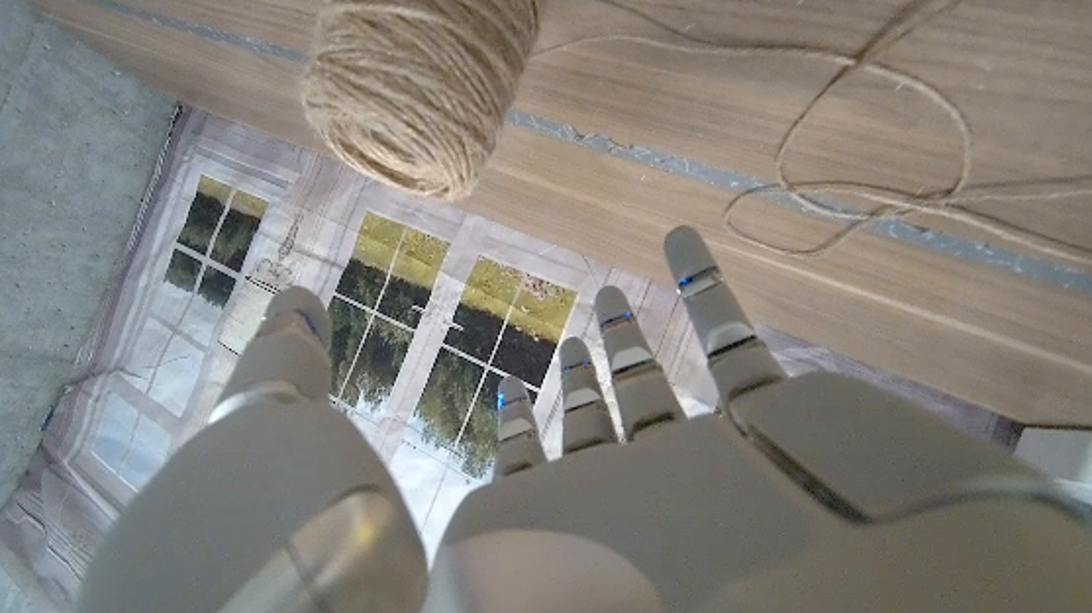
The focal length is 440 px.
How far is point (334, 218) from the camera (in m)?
0.679
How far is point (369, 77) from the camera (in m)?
0.130
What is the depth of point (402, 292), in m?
0.624
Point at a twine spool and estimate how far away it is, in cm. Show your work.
Position in the image: (422, 42)
Edges: (315, 44), (514, 96)
Span in the image = √((514 − 315)² + (96 − 44)²) = 206 px
Actual span ≈ 6.5 cm
Depth = focal length × actual span / span in the image = 440 × 6.5 / 206 = 13.9 cm
